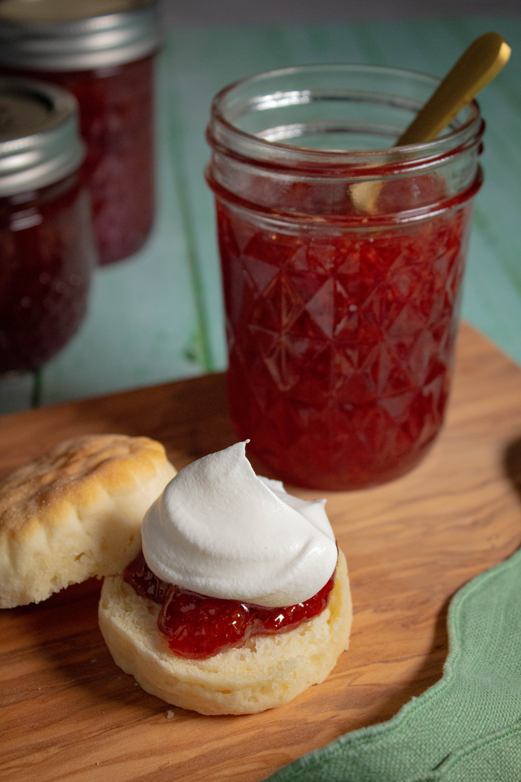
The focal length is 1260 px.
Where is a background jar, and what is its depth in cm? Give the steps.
Pixel: (338, 268)
Endpoints: (335, 68), (344, 487)
Apparent size = √((344 − 335)² + (487 − 68)²) = 419 px
Real size ≈ 11.0 cm
Distance from the camera = focal length × real size ÷ apparent size = 1260 × 11.0 ÷ 419 = 33.1 cm
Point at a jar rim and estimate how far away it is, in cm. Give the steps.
Pixel: (336, 157)
Endpoints: (207, 129), (481, 134)
Apparent size = √((481 − 207)² + (134 − 129)²) = 274 px
Real size ≈ 6.7 cm
Distance from the camera = focal length × real size ÷ apparent size = 1260 × 6.7 ÷ 274 = 30.8 cm
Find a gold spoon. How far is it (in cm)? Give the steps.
Pixel: (445, 102)
Endpoints: (356, 205), (503, 37)
Apparent size = √((503 − 356)² + (205 − 37)²) = 223 px
Real size ≈ 5.5 cm
Distance from the camera = focal length × real size ÷ apparent size = 1260 × 5.5 ÷ 223 = 31.1 cm
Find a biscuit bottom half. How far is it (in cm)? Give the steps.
Pixel: (230, 669)
Endpoints: (110, 652), (337, 657)
Apparent size = √((337 − 110)² + (657 − 652)²) = 227 px
Real size ≈ 5.2 cm
Distance from the camera = focal length × real size ÷ apparent size = 1260 × 5.2 ÷ 227 = 28.9 cm
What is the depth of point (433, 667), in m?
0.304
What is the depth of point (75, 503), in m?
0.302
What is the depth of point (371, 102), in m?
0.358
